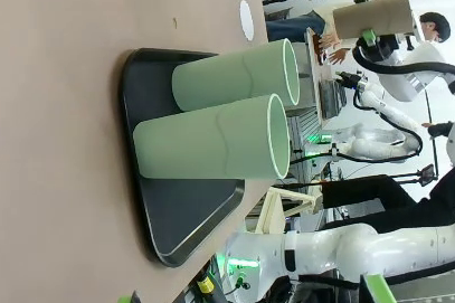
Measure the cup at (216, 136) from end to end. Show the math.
Physical size ~ 16.6 cm
Edges: (133, 136), (288, 136)
Apparent size = 288 - 133 = 155 px
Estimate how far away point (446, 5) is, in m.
3.793
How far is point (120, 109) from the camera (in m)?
0.411
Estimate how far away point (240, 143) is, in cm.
36.6
